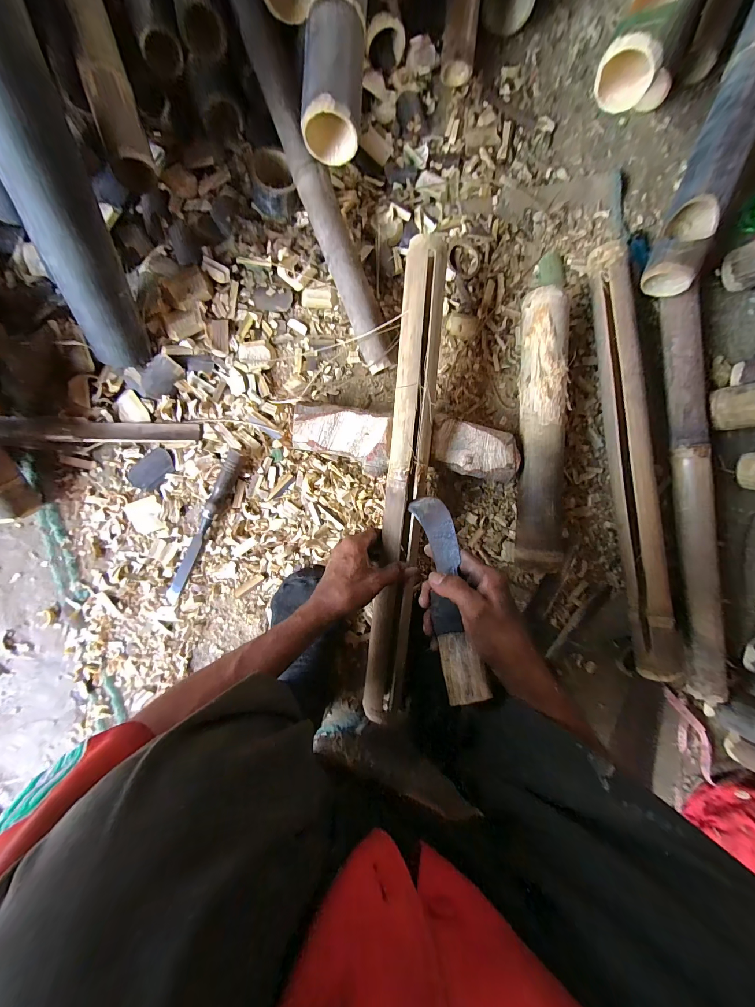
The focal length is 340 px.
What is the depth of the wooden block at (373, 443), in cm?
50.7
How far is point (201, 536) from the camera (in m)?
0.499
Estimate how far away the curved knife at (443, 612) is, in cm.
38.0
